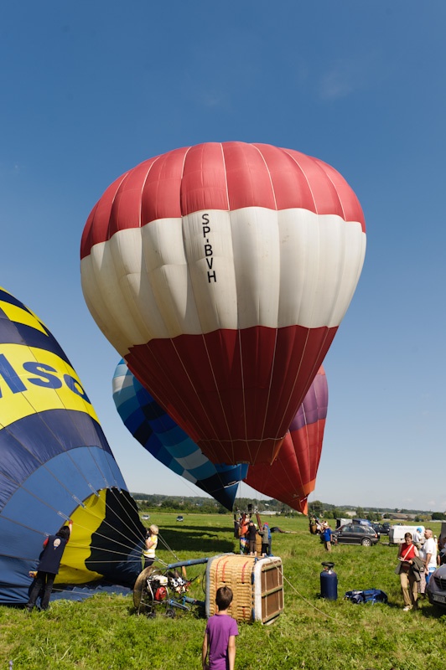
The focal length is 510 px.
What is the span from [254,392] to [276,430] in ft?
5.33

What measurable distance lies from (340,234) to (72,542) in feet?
28.8

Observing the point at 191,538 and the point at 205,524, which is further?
the point at 205,524

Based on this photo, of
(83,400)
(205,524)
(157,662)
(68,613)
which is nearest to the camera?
(157,662)

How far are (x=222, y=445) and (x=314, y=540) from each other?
38.1ft

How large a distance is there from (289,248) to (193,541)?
12.8 meters

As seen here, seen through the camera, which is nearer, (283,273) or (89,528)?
(89,528)

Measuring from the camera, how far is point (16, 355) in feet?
31.6

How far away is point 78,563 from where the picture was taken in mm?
8602

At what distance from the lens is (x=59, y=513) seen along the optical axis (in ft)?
27.5

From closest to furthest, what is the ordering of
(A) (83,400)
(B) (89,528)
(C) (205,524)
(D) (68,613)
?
(D) (68,613), (B) (89,528), (A) (83,400), (C) (205,524)

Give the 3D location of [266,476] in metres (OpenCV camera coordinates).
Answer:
(1.94, 6.39, 23.14)

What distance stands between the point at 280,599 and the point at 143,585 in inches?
84.8

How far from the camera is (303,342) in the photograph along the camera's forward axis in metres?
12.4

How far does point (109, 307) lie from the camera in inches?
502

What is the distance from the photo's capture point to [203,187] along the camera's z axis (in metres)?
11.7

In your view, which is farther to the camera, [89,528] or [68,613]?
[89,528]

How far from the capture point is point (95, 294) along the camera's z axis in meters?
13.1

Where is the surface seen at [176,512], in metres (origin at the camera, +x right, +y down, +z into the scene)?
(-5.61, 21.50, 62.12)

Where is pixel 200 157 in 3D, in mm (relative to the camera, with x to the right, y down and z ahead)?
(-536, -4278, 12422)

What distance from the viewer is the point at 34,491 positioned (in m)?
8.32

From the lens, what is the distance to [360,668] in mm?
5727

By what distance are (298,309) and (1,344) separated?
6439 mm
